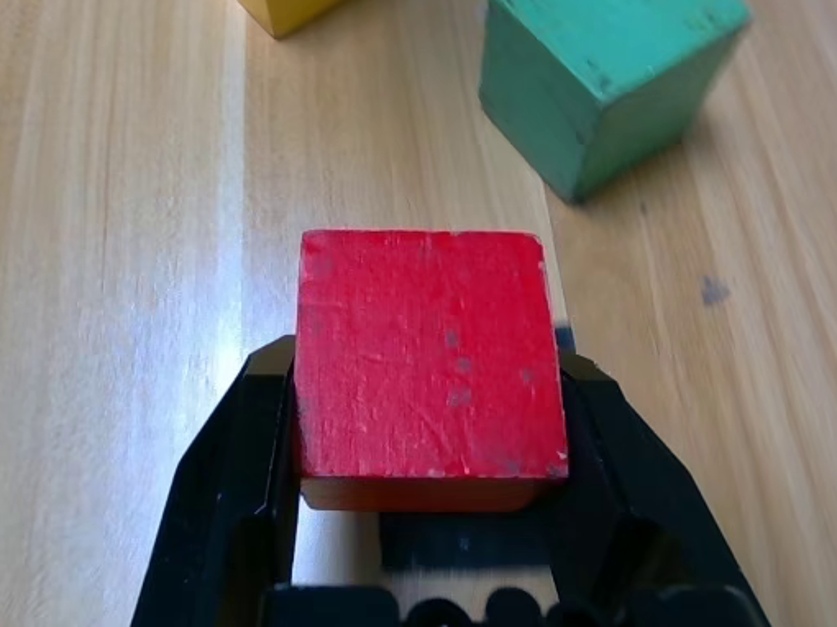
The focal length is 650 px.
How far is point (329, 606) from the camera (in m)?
0.06
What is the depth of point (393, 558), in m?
0.15
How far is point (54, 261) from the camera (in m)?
0.18
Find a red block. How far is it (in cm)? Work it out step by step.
Position in the image: (430, 356)
Edges: (431, 232), (431, 511)
Apparent span = 511 − 232 = 279 px
Real span ≈ 5.1 cm
Depth = focal length × real span / apparent span = 650 × 5.1 / 279 = 11.9 cm
